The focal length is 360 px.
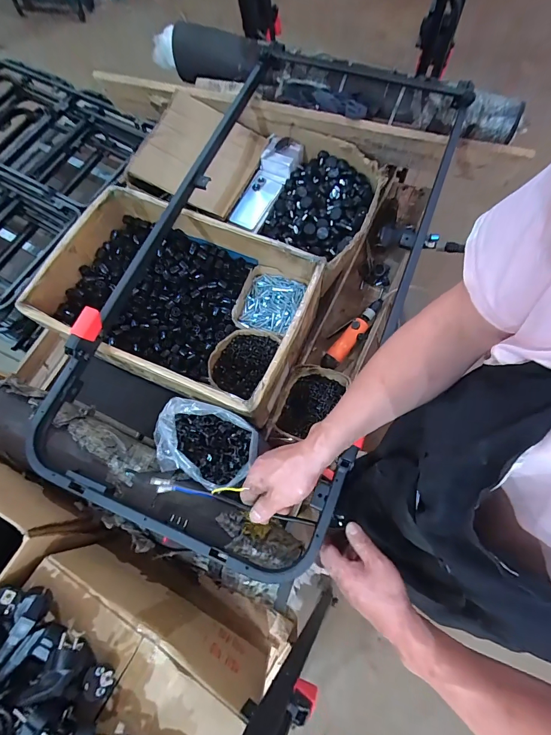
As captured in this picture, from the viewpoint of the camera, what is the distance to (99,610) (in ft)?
1.53

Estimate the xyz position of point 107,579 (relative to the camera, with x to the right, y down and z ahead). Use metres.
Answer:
(-0.237, 0.300, 0.512)

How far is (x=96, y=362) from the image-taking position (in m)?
0.79

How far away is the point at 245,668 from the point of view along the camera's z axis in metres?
0.51

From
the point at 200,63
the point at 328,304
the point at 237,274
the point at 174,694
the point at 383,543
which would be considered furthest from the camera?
the point at 200,63

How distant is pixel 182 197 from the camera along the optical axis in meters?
0.80

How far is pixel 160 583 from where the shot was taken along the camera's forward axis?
0.58 metres

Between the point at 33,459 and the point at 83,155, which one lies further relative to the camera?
the point at 83,155

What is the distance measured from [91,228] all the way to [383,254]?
0.70 meters

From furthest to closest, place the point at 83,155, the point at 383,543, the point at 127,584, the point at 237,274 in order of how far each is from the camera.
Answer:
the point at 83,155, the point at 237,274, the point at 383,543, the point at 127,584

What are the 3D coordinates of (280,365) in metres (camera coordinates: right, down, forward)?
(0.010, -0.004, 0.660)

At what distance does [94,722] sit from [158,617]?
0.382ft

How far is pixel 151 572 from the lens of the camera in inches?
23.18

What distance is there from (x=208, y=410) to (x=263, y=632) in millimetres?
437

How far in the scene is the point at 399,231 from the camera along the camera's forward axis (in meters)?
0.95

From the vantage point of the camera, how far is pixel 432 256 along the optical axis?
869mm

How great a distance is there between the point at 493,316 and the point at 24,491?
27.15 inches

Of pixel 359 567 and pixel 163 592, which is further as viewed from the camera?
pixel 163 592

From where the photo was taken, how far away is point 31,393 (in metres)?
0.64

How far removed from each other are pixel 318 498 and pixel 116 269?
66.6 centimetres

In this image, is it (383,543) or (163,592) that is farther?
(383,543)

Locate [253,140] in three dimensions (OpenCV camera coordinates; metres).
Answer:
(-0.057, -0.587, 0.932)

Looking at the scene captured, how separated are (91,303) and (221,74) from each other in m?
0.80
